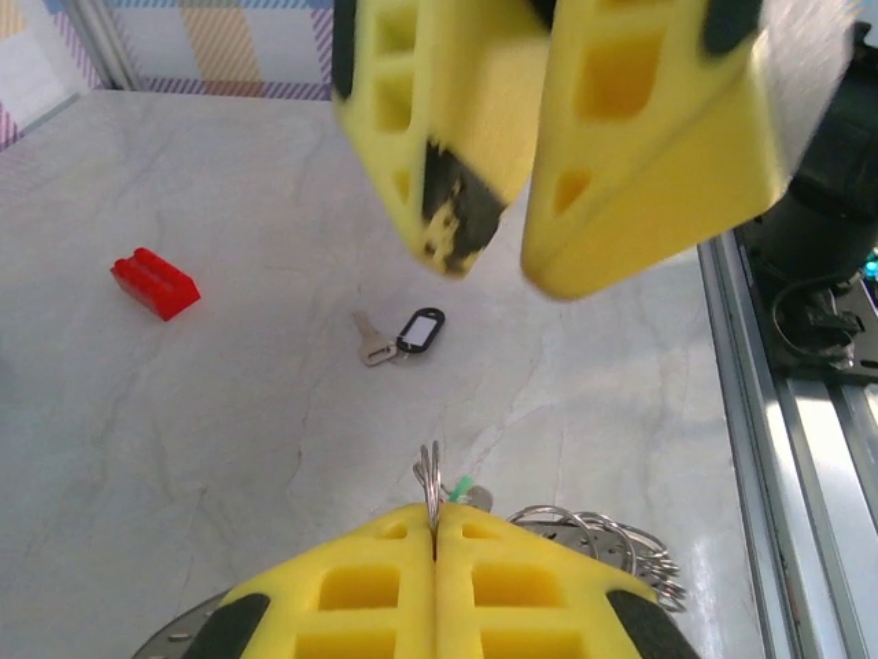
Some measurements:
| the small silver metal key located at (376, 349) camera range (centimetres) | 36 |
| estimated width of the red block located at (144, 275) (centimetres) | 3 |
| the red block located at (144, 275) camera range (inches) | 15 |
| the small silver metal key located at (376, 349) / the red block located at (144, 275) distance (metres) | 0.18 |
